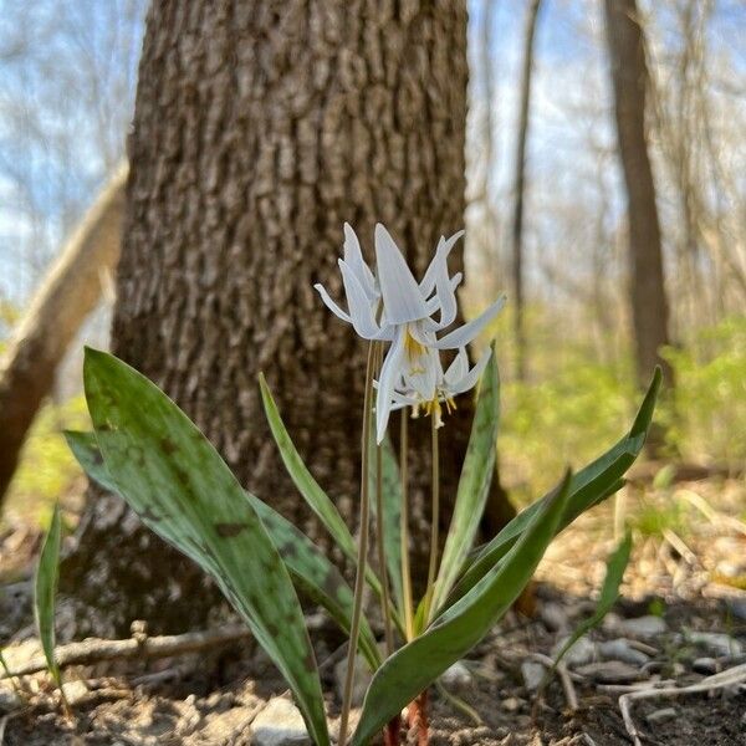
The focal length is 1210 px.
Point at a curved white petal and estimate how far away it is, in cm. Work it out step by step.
Location: (388, 382)
Edges: (376, 442), (400, 327)
Span in pixels = √((400 - 376)² + (442 - 327)²) = 117 px
Physical span ≈ 3.2 cm
Depth = focal length × physical span / span in pixels = 1210 × 3.2 / 117 = 33.1 cm
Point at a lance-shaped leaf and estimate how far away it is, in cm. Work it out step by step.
Location: (281, 535)
Edges: (67, 430), (378, 654)
Span in pixels = √((378 - 67)² + (654 - 430)²) = 383 px
Physical span ≈ 12.5 cm
Depth = focal length × physical span / span in pixels = 1210 × 12.5 / 383 = 39.5 cm
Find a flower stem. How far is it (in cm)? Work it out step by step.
Location: (381, 541)
Edges: (378, 345), (388, 653)
Span in pixels = √((388 - 378)² + (653 - 345)²) = 308 px
Physical span ≈ 9.6 cm
Depth = focal length × physical span / span in pixels = 1210 × 9.6 / 308 = 37.7 cm
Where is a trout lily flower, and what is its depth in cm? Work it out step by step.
Location: (404, 320)
Edges: (377, 225), (439, 409)
Span in pixels = √((439 - 377)² + (409 - 225)²) = 194 px
Physical span ≈ 5.2 cm
Depth = focal length × physical span / span in pixels = 1210 × 5.2 / 194 = 32.4 cm
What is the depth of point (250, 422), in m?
0.490
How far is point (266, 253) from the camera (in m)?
0.488
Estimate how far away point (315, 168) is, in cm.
48.8
